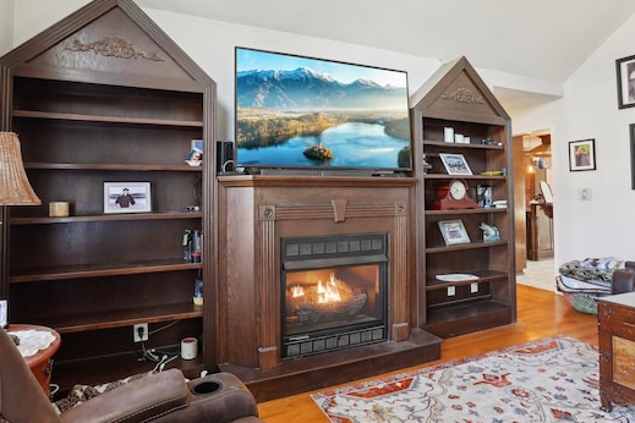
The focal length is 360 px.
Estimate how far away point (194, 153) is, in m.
2.482
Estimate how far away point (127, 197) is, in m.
2.492
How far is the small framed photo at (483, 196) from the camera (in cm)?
378.1
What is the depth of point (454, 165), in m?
3.592
